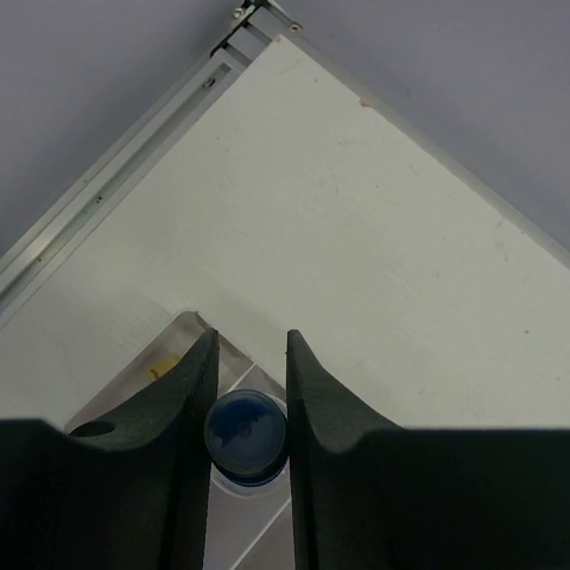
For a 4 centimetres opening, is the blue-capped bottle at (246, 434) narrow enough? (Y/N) Y
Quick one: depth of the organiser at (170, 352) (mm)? 289
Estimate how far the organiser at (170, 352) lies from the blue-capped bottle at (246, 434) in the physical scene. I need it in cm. 19.1
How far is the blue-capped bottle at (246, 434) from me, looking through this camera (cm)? 10.7
